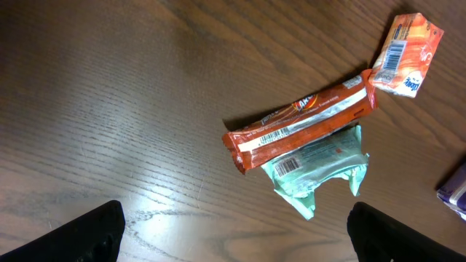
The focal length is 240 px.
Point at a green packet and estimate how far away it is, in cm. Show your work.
Location: (330, 159)
Edge pixels: (279, 194), (362, 154)
Size in pixels = √((362 − 279)² + (194 − 154)²) = 92 px
Actual size ≈ 9.7 cm
Distance = focal length × actual size ÷ size in pixels = 240 × 9.7 ÷ 92 = 25.3 cm
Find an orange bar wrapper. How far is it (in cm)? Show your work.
Location: (402, 64)
Edge pixels: (384, 43), (429, 64)
Size in pixels = √((429 − 384)² + (64 − 43)²) = 50 px
Actual size ≈ 4.8 cm
Distance = focal length × actual size ÷ size in pixels = 240 × 4.8 ÷ 50 = 23.0 cm
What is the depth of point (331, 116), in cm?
24.4
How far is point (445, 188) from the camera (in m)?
0.35
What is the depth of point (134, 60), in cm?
21.0
